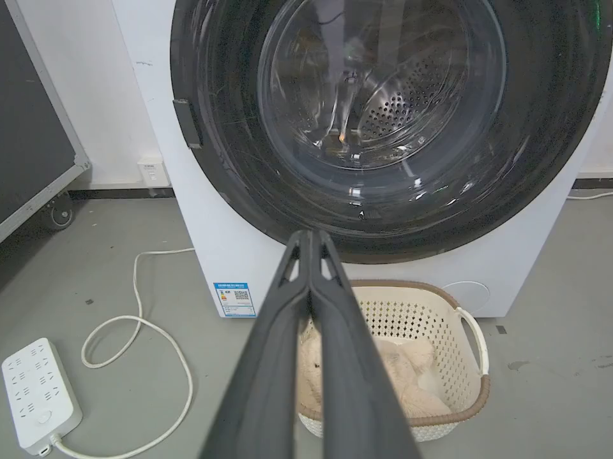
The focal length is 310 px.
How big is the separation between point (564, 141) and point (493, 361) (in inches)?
17.51

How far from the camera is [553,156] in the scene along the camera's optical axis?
0.363 m

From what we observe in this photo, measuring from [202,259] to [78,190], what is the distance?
3.071 feet

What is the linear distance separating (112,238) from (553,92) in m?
1.150

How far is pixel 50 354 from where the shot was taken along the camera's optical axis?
0.665 m

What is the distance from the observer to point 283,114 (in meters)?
0.433

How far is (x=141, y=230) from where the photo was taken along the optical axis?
3.398 ft

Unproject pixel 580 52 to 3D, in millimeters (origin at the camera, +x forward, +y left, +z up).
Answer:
(300, -289, 187)

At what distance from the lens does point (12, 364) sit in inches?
25.67

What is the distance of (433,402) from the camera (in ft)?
1.497

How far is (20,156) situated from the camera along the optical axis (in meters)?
0.861

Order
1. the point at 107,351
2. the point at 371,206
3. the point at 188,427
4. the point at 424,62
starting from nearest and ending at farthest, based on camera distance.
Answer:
the point at 424,62
the point at 371,206
the point at 188,427
the point at 107,351

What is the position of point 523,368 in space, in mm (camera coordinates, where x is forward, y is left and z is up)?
(579, -417, -269)

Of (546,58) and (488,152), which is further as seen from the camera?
(488,152)

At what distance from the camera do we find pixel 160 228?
1037 millimetres

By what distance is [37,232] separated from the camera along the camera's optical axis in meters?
1.088

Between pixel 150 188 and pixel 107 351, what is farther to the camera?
pixel 150 188

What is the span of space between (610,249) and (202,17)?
1.083 m

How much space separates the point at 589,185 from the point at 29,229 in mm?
1937

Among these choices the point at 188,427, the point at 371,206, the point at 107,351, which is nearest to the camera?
the point at 371,206

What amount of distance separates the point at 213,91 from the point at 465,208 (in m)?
0.363

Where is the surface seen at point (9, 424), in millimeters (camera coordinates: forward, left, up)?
(577, 558, -368)

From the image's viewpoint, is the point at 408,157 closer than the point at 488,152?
No
